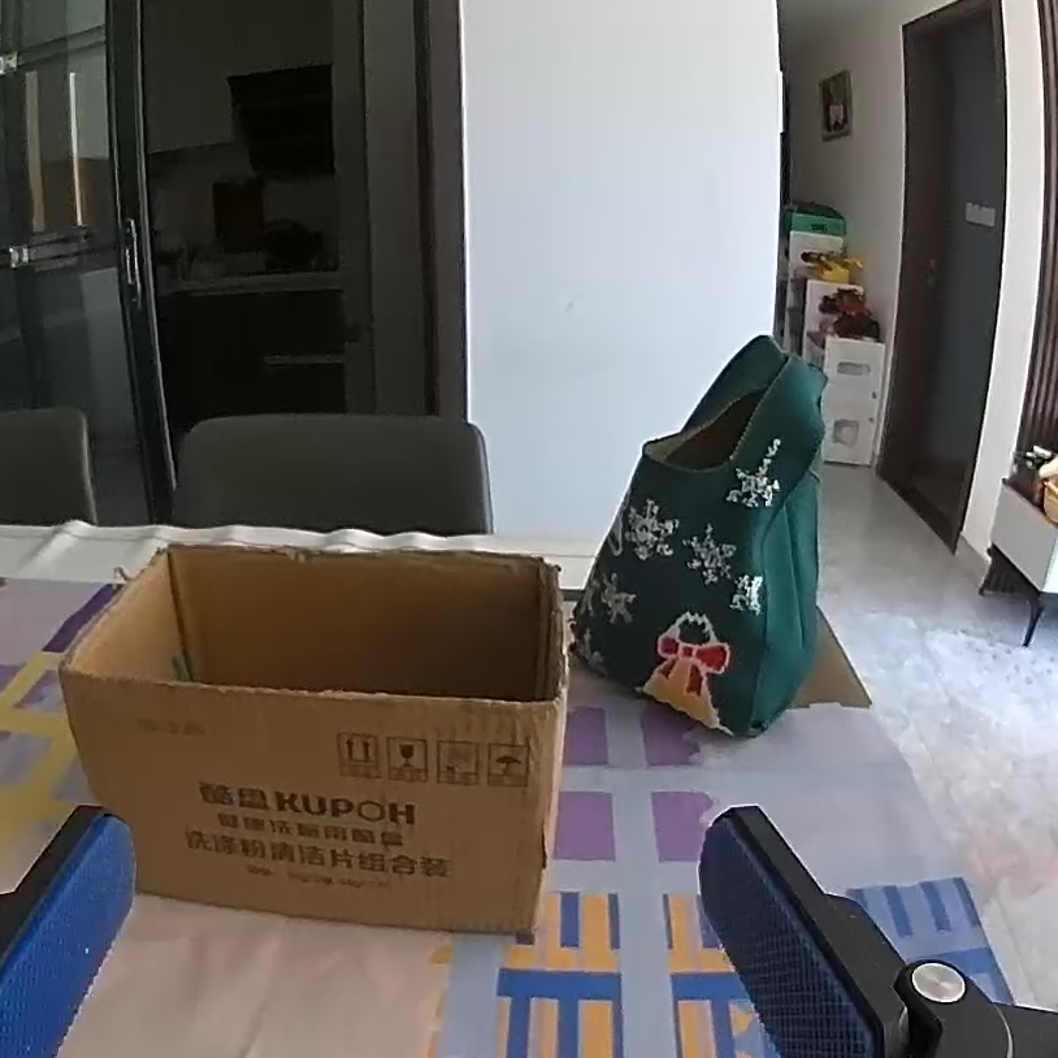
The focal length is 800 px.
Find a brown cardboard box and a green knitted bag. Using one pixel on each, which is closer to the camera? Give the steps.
Brown cardboard box: at (308, 732), depth ≈ 33.2 cm
Green knitted bag: at (698, 608), depth ≈ 49.4 cm
Depths: 33.2 < 49.4
Answer: brown cardboard box
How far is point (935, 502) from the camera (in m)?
2.798
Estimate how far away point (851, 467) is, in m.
3.306
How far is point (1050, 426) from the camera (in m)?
1.925
